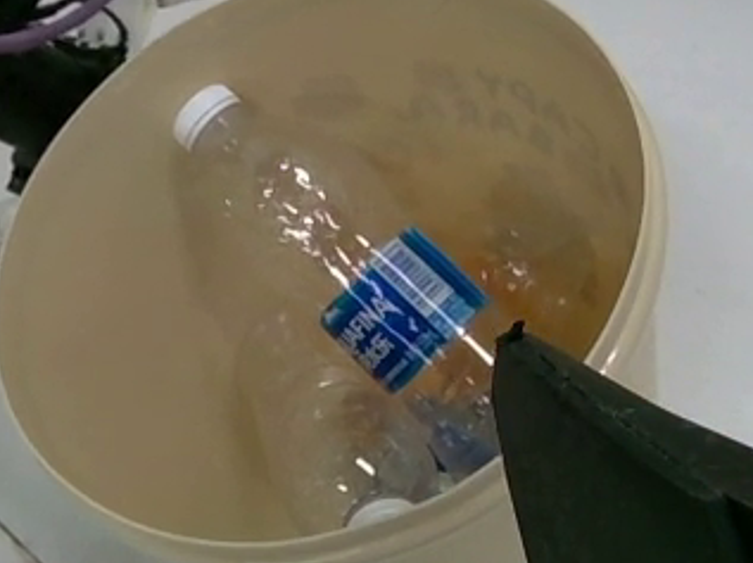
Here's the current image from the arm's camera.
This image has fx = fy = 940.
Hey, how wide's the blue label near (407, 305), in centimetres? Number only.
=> 5
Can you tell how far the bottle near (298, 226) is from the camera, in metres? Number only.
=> 0.39
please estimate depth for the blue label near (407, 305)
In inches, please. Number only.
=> 14
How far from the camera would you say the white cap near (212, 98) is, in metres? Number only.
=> 0.40
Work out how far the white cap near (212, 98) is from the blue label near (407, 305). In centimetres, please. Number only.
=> 12
